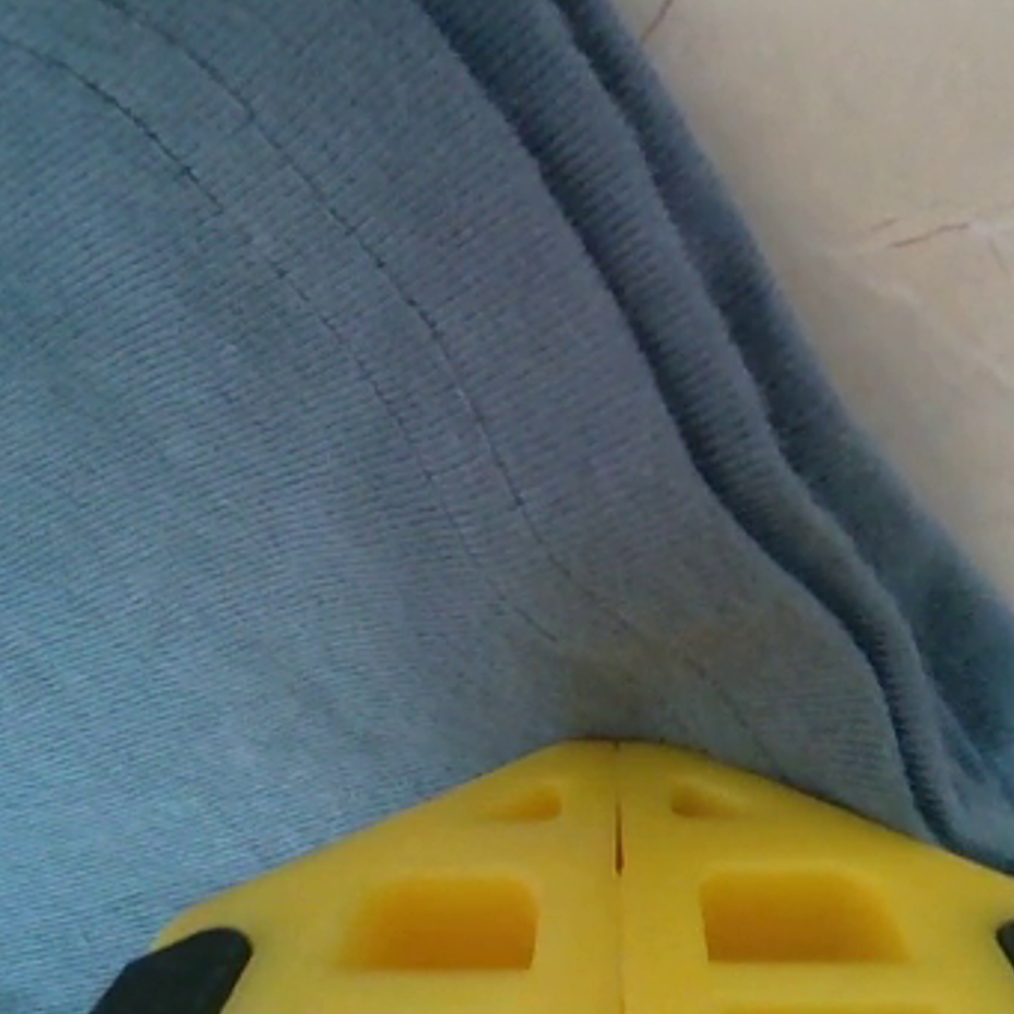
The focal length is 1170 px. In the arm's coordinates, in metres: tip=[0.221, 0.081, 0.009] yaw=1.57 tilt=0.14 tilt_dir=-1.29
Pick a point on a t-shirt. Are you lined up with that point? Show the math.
T-shirt: at (108, 236)
Where the gripper would land: (619, 786)
Error right in the picture ≈ -0.028 m
Error up in the picture ≈ 0.050 m
Picture right, in the arm's axes = (cos(yaw), sin(yaw)) = (cos(1.57), sin(1.57)) = (0.001, 1.000)
Picture up, in the arm's axes = (-sin(yaw), cos(yaw)) = (-1.000, 0.001)
Move = error right × picture right + error up × picture up = -0.028 × (0.001, 1.000) + 0.050 × (-1.000, 0.001) = (-0.050, -0.028) m
Target = tip + move = (0.221, 0.081) + (-0.050, -0.028) = (0.171, 0.053) m
Distance to move = √((-0.050)² + (-0.028)²) = 0.057 m
Lined up (within 0.02 m)? 0.057 ≥ 0.02, so no
